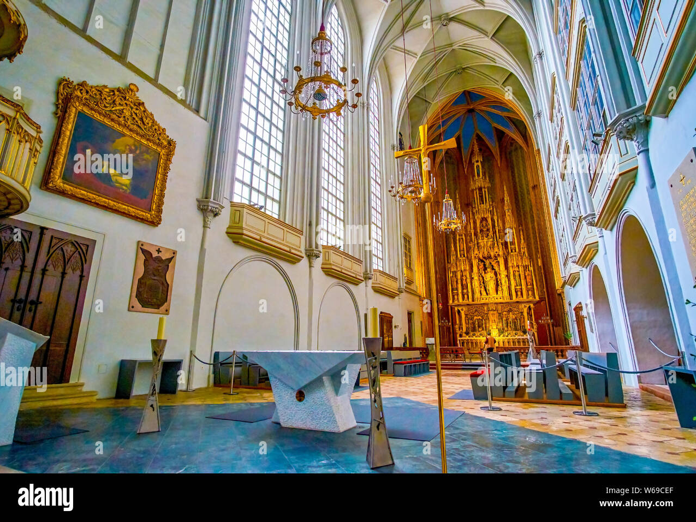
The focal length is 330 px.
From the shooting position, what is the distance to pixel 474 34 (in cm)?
1737

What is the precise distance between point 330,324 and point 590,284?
8.42 meters

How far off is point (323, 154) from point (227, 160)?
5367 mm

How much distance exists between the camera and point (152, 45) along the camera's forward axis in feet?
24.8

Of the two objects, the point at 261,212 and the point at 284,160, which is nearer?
the point at 261,212

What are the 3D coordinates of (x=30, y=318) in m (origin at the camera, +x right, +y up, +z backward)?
(-4.81, -0.87, -5.00)

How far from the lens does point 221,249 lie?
8328 millimetres

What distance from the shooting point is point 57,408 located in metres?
4.68

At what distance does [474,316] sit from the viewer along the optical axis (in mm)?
22391

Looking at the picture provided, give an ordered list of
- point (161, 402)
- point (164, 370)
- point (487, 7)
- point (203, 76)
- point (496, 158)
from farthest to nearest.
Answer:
point (496, 158) > point (487, 7) > point (203, 76) > point (164, 370) > point (161, 402)

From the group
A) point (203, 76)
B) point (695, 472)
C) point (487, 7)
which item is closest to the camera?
point (695, 472)

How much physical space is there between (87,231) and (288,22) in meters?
10.3

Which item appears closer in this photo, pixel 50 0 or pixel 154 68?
pixel 50 0

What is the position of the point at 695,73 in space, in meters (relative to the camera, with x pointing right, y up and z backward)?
(3.44, 1.86, -3.32)

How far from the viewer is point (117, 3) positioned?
23.1 feet

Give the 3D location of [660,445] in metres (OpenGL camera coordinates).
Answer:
(2.64, -1.55, -2.82)

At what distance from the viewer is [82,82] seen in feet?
19.7

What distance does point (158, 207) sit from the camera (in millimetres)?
7041

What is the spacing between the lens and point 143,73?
723cm

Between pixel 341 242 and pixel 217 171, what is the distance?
641 centimetres

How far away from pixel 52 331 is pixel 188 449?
420 cm

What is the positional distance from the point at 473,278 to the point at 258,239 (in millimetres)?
18048

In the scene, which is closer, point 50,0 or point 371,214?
point 50,0
